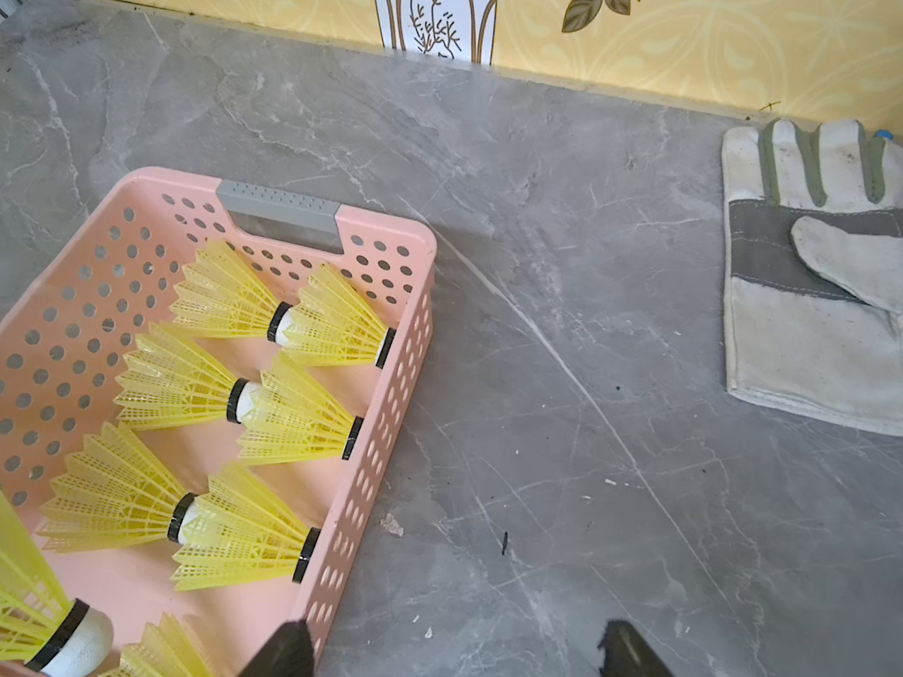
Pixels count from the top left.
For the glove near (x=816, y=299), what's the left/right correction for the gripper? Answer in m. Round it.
0.26 meters to the right to line up with the glove near (x=816, y=299).

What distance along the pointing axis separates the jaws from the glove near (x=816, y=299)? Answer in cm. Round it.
26 centimeters.

